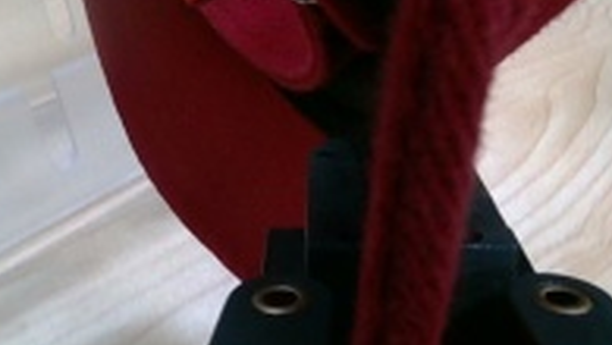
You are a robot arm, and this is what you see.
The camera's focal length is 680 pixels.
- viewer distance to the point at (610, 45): 0.38 metres
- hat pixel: (434, 14)
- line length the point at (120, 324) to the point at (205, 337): 0.03 metres
